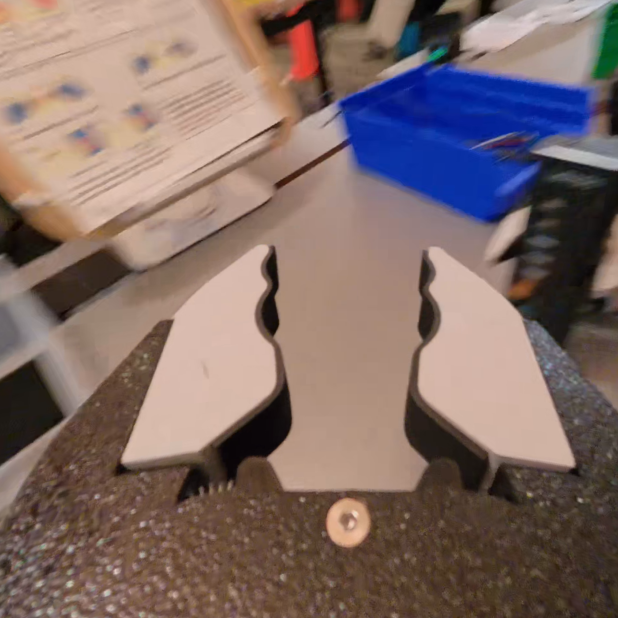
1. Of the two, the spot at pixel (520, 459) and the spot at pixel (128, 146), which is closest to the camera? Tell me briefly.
Going with the spot at pixel (520, 459).
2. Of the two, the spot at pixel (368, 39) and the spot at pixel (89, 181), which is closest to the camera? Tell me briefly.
Going with the spot at pixel (89, 181).
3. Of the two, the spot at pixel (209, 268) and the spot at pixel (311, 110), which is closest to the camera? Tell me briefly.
Going with the spot at pixel (209, 268).
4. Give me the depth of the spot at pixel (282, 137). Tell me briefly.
49.2 cm from the camera.
